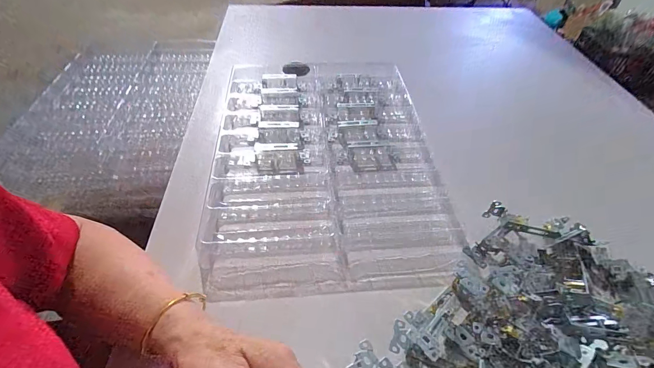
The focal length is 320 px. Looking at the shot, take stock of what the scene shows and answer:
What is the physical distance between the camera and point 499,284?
1.216 ft

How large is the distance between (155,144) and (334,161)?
377 mm

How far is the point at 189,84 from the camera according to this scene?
795 mm

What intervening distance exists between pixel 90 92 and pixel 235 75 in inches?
15.18

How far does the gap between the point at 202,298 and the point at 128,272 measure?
3.11 inches

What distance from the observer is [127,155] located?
633 millimetres

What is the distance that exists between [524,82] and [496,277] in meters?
0.887

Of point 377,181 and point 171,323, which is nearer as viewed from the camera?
point 171,323

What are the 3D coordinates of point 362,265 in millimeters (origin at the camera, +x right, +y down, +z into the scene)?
(45, 103, 408)

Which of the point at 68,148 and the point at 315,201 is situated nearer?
the point at 315,201

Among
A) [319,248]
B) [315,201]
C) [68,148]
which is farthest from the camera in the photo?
[68,148]

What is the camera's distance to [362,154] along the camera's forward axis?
529 millimetres

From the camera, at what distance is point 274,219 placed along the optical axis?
0.451 meters

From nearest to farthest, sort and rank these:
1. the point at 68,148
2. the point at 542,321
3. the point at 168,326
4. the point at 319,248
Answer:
the point at 168,326, the point at 542,321, the point at 319,248, the point at 68,148

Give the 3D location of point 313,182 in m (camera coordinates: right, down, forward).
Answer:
(-0.020, -0.002, 0.502)

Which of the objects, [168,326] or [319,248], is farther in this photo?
[319,248]

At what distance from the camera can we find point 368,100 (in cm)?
65.2

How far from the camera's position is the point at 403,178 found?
509mm

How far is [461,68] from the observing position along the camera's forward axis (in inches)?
39.13

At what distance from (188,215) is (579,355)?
23.64 inches

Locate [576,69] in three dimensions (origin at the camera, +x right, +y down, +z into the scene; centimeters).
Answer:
(75.8, -34.8, 97.9)

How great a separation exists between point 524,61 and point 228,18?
943 millimetres

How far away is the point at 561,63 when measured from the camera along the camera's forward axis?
3.218 ft
